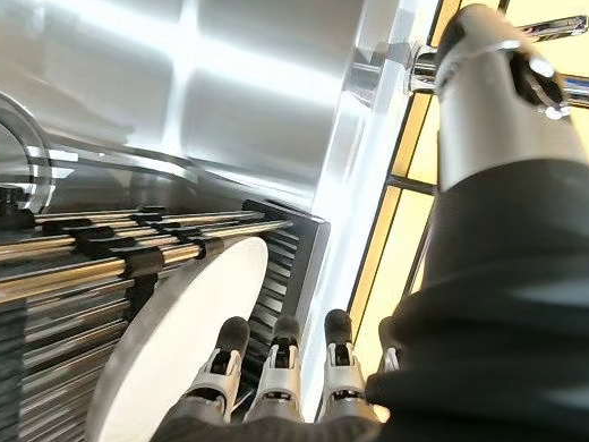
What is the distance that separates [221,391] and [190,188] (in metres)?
0.293

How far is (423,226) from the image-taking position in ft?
1.332

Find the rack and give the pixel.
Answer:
(54,257)

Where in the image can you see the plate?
(168, 359)

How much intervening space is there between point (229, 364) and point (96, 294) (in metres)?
0.144

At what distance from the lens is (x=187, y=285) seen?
7.62 inches

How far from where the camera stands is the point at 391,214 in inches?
16.47

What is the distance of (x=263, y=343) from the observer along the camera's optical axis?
0.326 m

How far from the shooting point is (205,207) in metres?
0.356

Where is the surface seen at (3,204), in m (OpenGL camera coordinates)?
(-0.134, 0.007, -0.164)

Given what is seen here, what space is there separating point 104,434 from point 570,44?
0.531 metres

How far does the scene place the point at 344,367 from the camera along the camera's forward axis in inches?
4.26

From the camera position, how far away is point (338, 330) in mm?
130

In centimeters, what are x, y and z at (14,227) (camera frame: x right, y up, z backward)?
(-12.7, -0.3, -16.1)

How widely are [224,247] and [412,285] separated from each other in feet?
0.935

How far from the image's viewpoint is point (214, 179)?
0.355 metres
